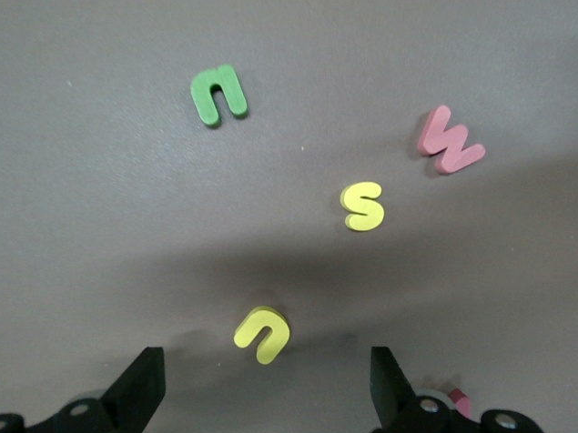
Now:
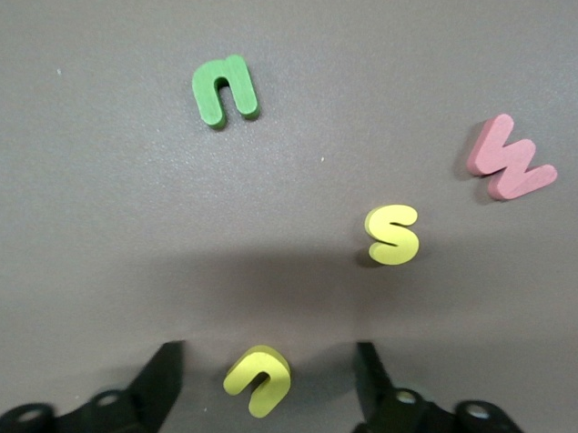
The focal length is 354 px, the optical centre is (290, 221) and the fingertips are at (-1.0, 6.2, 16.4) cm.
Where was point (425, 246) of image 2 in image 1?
[389, 213]
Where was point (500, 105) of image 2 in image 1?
[439, 99]
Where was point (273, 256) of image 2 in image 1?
[267, 232]
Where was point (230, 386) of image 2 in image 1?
[240, 340]
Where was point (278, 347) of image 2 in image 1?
[276, 306]
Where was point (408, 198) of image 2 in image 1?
[373, 176]
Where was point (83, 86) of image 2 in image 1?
[92, 95]
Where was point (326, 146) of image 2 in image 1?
[304, 137]
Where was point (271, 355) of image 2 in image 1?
[272, 312]
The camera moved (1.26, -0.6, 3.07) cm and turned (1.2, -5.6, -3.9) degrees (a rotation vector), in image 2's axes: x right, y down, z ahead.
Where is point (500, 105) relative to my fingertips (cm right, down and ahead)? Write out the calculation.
Match in image 1: (439, 99)
Lens distortion: small, but the shift is too small to rely on once the turn is undone
Depth by eye ≈ 14.8 cm
Right of the camera = (x − centre x) × depth ÷ focal length = (500 − 290) × 14.8 ÷ 354 = 8.8 cm
Down from the camera = (y − centre y) × depth ÷ focal length = (105 − 221) × 14.8 ÷ 354 = -4.8 cm
From the fingertips = (right, down, depth) − fingertips = (8.8, -4.8, 14.8) − (-1.0, 6.2, 16.4) = (9.8, -11.0, -1.6) cm
Between the fingers? no
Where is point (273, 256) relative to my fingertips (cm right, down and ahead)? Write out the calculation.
Match in image 1: (267, 232)
Lens distortion: small
Corrected for the turn = (267, 232) rotated by (-1.2, 5.6, 3.9) degrees = (301, 239)
Shift in x = 301 − 273 = 28 px
Pixels from centre = 301 − 290 = 11 px
Depth = (focal length × move right − pixels from centre × move ahead) ÷ shift = (354 × 1.26 − 11 × 3.07) ÷ 28 = (446.04 − 33.77) ÷ 28 = 412.27 ÷ 28 = 14.7 cm
Right of the camera = (x − centre x) × depth ÷ focal length = (273 − 290) × 14.7 ÷ 354 = -0.7 cm
Down from the camera = (y − centre y) × depth ÷ focal length = (256 − 221) × 14.7 ÷ 354 = 1.5 cm
From the fingertips = (right, down, depth) − fingertips = (-0.7, 1.5, 14.7) − (-1.0, 6.2, 16.4) = (0.3, -4.7, -1.7) cm
Between the fingers? no
